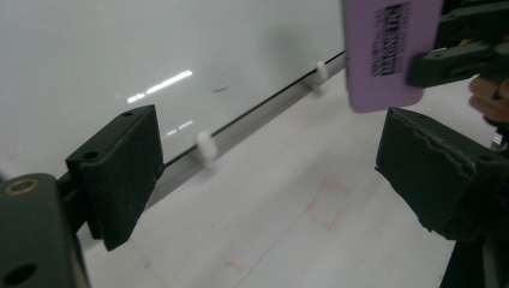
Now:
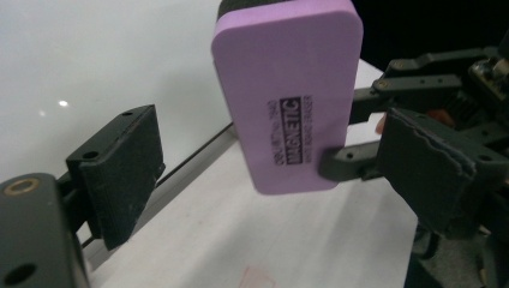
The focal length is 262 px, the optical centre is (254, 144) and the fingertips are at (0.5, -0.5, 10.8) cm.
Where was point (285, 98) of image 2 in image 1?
[390, 6]
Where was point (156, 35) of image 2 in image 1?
out of view
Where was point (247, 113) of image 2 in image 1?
[358, 23]
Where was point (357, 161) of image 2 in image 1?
[444, 58]
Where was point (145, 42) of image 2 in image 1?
out of view
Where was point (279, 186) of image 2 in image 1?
[370, 101]
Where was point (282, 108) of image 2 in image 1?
[386, 16]
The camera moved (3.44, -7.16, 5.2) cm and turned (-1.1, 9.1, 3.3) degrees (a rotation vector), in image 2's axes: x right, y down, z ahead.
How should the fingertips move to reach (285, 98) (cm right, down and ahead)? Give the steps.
Match in image 1: (390, 6)
Lens distortion: small
Without the rotation = (390, 6) rotated by (1.1, -9.1, -3.3) degrees = (334, 2)
Disparity in y = 2 - 98 = -96 px
Pixels from centre = 2 - 144 = -142 px
Depth = (focal length * move down - pixels from centre * move ahead) / disparity = (262 * (-7.16) - (-142) * 5.2) / (-96) = (-1875.92 - (-738.4)) / (-96) = -1137.52 / (-96) = 11.8 cm
Right of the camera = (x - centre x) * depth / focal length = (285 - 254) * 11.8 / 262 = 1.4 cm
Down from the camera = (y - centre y) * depth / focal length = (98 - 144) * 11.8 / 262 = -2.1 cm
From the fingertips = (right, down, depth) - fingertips = (1.4, -2.1, 11.8) - (0.5, -0.5, 10.8) = (0.9, -1.6, 1.0) cm
Is that point where the fingertips would close? no
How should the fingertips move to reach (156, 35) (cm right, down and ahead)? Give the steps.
Match in image 1: out of view, so can't triangulate
Estimated depth ~ 17.7 cm
Right of the camera = (x - centre x) * depth / focal length = (156 - 254) * 17.7 / 262 = -6.6 cm
Down from the camera = (y - centre y) * depth / focal length = (35 - 144) * 17.7 / 262 = -7.4 cm
From the fingertips = (right, down, depth) - fingertips = (-6.6, -7.4, 17.7) - (0.5, -0.5, 10.8) = (-7.1, -6.9, 6.9) cm
Is that point where the fingertips would close? no
